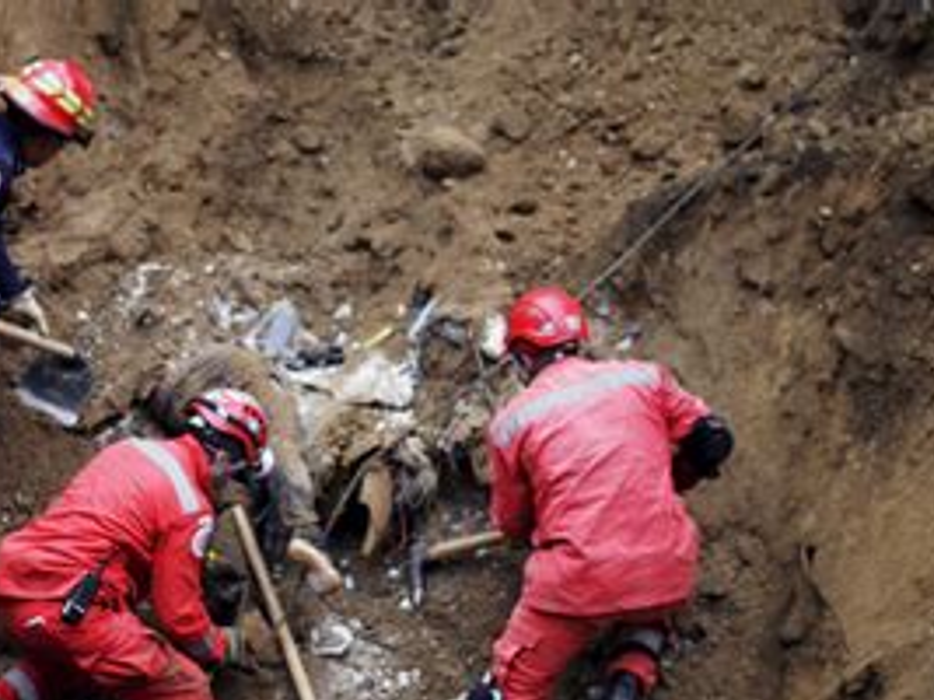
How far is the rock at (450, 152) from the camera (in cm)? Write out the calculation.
Edge pixels: (404, 158), (484, 149)
Physical size ≈ 40.1 cm
Size in pixels = √((484 − 404)² + (158 − 149)²) = 81 px
Focal length ≈ 1920 px
Distance = focal length × physical size ÷ size in pixels = 1920 × 40.1 ÷ 81 = 950.5 cm
